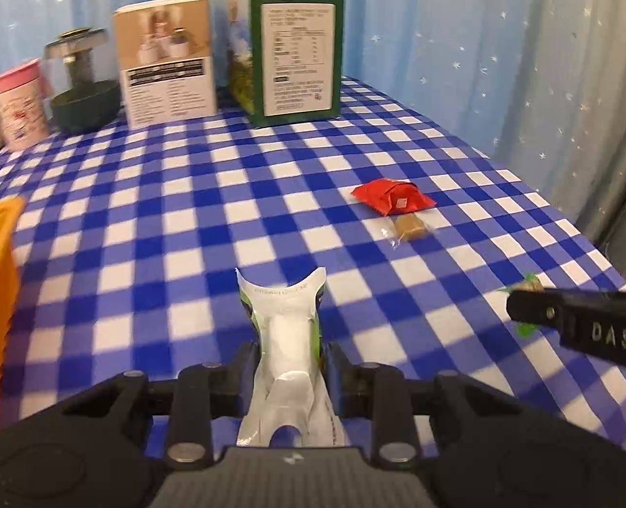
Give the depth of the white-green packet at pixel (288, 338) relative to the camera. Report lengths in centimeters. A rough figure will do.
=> 15 centimeters.
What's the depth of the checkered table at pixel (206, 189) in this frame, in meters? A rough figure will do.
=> 0.33 meters.
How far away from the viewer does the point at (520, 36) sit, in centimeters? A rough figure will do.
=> 68 centimeters.
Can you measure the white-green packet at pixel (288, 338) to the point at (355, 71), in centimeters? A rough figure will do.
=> 75 centimeters.
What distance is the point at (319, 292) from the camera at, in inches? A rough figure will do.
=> 7 inches.
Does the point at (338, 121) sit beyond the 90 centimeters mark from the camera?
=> No.
